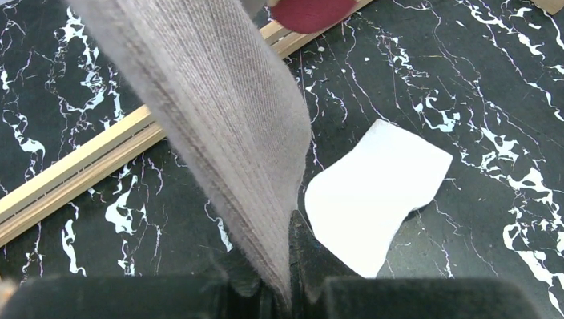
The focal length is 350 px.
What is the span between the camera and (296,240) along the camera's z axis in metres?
0.10

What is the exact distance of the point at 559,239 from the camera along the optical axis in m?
0.26

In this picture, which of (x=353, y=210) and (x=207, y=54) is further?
(x=353, y=210)

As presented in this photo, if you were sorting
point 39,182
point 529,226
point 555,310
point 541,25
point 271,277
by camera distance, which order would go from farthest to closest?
point 541,25
point 39,182
point 529,226
point 555,310
point 271,277

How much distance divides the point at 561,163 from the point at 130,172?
391 millimetres

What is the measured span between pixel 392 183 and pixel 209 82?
0.788 feet

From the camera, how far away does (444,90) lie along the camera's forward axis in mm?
327

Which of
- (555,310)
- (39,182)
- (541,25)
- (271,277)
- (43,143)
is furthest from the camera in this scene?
(43,143)

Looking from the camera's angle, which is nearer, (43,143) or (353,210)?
(353,210)

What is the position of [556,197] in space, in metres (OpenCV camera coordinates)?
(0.226, 0.031, 0.275)

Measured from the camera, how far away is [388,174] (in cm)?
28.8

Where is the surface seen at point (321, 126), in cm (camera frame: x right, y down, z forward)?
(3.8, -3.1, 33.2)

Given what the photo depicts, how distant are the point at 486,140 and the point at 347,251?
160mm

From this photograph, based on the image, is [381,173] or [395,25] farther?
[395,25]

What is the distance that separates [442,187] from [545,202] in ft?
0.27

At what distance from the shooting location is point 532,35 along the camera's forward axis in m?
0.34

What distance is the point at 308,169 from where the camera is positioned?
316mm

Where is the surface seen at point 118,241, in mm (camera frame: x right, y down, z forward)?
(-151, 76, 318)

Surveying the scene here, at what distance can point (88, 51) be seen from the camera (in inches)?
16.31

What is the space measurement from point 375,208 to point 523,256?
0.12m

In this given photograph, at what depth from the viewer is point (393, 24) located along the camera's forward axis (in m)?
0.36

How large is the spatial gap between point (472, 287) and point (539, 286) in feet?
0.97

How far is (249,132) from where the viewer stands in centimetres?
8.9
